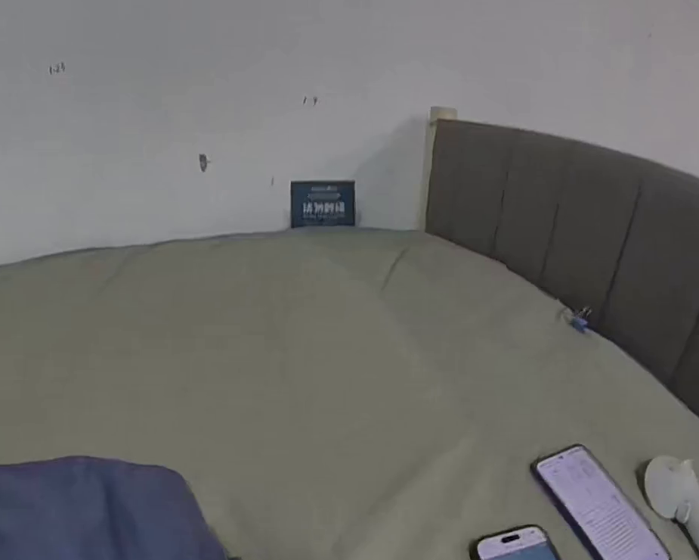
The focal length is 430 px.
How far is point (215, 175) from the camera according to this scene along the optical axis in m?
1.037

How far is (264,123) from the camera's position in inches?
40.92

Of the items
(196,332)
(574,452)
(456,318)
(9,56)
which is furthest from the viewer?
(9,56)

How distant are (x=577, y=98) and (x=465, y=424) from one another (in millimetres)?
1389

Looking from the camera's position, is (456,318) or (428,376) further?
(456,318)

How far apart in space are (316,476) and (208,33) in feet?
3.284

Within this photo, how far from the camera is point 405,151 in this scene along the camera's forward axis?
119.9 centimetres

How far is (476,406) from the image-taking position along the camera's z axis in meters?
0.449

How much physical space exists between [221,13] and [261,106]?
0.850ft

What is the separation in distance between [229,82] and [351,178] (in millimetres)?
404

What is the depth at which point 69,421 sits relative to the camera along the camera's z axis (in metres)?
0.357

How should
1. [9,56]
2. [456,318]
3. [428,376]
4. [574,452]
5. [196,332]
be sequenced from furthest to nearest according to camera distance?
1. [9,56]
2. [456,318]
3. [196,332]
4. [428,376]
5. [574,452]

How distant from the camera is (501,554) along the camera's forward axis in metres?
0.281

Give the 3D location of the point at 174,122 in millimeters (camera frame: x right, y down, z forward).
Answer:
(-397, -400, 956)

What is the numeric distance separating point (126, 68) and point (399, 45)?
27.01 inches

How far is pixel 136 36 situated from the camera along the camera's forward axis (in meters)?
0.848

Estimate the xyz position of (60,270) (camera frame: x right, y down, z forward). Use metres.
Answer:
(-0.608, -0.049, 0.782)

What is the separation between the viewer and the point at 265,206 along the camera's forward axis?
1.112m

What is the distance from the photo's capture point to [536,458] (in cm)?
38.6

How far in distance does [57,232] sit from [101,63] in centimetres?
43.7

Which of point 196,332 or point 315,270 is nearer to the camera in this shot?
point 196,332

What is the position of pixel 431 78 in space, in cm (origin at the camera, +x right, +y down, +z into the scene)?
(24.3, -57.0, 114.7)
